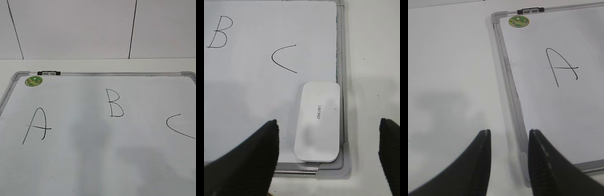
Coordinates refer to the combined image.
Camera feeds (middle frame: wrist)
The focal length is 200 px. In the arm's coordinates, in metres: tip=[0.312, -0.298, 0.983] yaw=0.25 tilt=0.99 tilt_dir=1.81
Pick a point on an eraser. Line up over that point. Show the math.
Eraser: pixel (318, 121)
Spot straight below the gripper: (325, 181)
Offset right in the picture: about -0.011 m
Offset up in the picture: about 0.076 m
Picture right, in the arm's axes = (cos(yaw), sin(yaw)) = (cos(0.25), sin(0.25)) = (0.969, 0.247)
Picture up, in the arm's axes = (-sin(yaw), cos(yaw)) = (-0.247, 0.969)
Move = offset right * picture right + offset up * picture up = -0.011 * (0.969, 0.247) + 0.076 * (-0.247, 0.969) = (-0.029, 0.071) m
Target = tip + move = (0.312, -0.298) + (-0.029, 0.071) = (0.283, -0.227) m
Length of the move = sqrt((-0.029)^2 + 0.071^2) = 0.077 m
Lined up already (within 0.02 m)? 0.077 >= 0.02, so no
